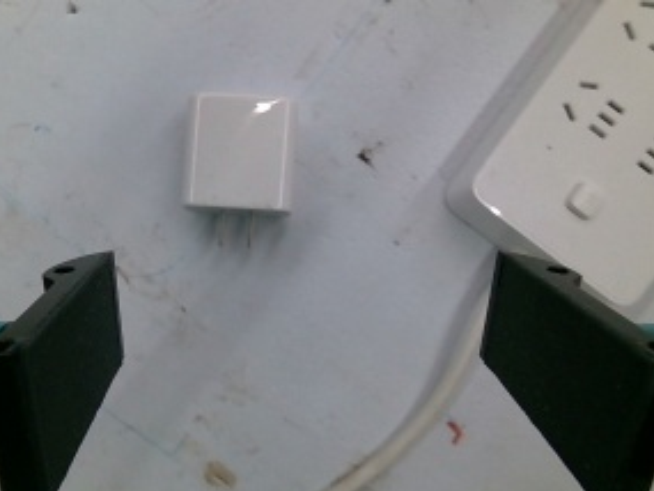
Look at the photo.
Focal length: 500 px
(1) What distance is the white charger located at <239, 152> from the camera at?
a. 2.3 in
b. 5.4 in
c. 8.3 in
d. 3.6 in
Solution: c. 8.3 in
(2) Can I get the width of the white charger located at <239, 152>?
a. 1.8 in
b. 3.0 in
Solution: a. 1.8 in
